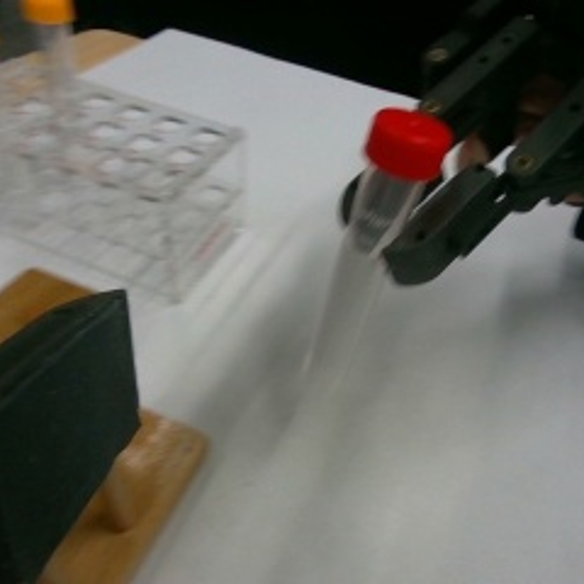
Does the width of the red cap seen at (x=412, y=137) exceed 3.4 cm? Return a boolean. False
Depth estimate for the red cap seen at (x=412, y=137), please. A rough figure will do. ~13 cm.
